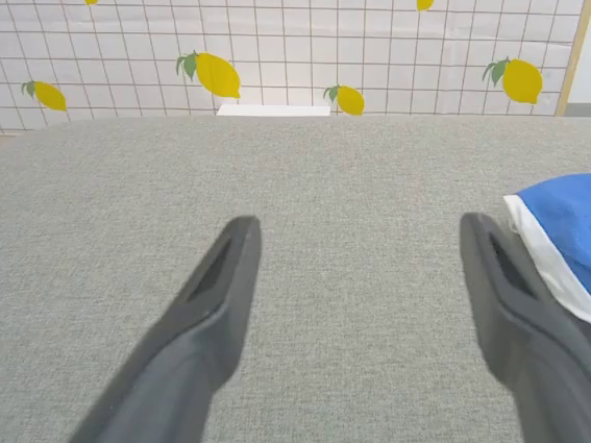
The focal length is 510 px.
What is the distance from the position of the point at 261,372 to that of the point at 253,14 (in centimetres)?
78.5

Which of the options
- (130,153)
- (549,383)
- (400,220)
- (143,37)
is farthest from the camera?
(143,37)

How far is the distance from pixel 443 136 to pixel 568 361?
396 mm

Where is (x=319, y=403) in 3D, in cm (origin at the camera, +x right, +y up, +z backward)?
(1.1, -8.4, -23.8)

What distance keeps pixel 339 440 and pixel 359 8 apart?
81.2 cm

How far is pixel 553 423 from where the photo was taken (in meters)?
0.064

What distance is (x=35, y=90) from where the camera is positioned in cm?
101.4

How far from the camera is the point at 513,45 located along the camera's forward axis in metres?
0.895

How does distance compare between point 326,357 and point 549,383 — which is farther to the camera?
point 326,357

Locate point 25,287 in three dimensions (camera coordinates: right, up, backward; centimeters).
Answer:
(-15.9, -3.8, -31.2)

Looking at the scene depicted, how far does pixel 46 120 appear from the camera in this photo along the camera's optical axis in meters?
1.050

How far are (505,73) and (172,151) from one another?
2.432ft

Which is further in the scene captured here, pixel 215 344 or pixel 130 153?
pixel 130 153

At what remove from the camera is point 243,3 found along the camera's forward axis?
0.886m

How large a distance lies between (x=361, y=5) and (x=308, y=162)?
1.930ft

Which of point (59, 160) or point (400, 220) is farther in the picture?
point (59, 160)

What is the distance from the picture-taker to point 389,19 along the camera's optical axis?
884 mm

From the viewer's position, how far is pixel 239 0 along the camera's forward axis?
0.882 metres

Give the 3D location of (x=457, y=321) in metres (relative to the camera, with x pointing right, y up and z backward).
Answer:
(0.086, -0.053, -0.267)

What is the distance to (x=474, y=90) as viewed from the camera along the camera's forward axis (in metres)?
0.954

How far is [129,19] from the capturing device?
917mm

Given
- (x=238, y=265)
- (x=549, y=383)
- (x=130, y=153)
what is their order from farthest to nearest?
(x=130, y=153) > (x=238, y=265) > (x=549, y=383)
